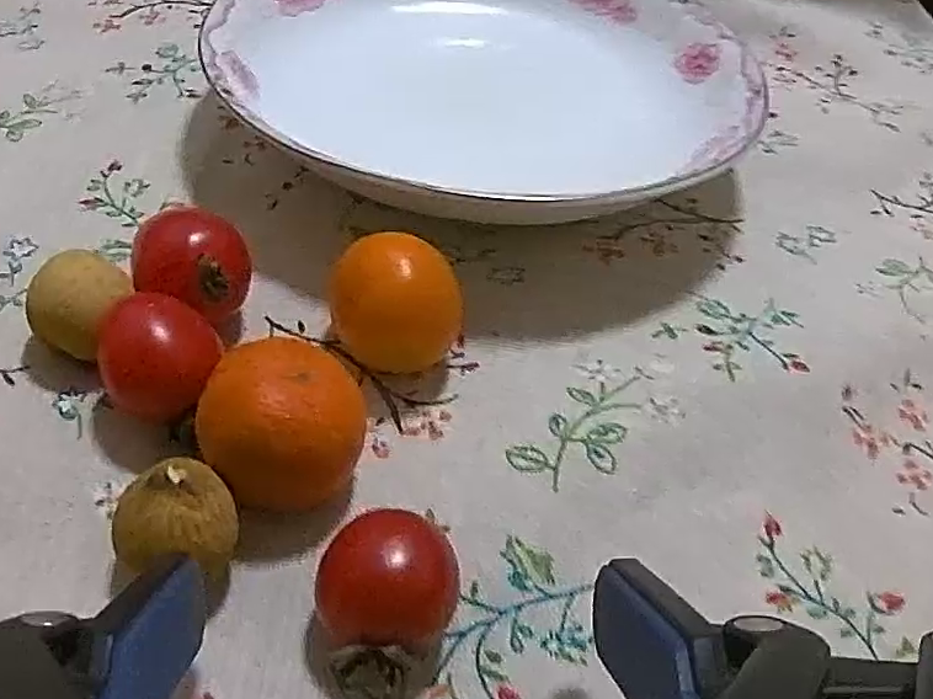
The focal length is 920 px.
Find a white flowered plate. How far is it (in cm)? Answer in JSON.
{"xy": [480, 75], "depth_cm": 31.3}
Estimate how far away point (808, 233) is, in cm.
27.4
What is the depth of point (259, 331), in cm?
23.1
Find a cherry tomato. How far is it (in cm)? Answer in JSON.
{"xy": [158, 347], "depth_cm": 19.6}
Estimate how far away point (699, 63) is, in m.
0.298
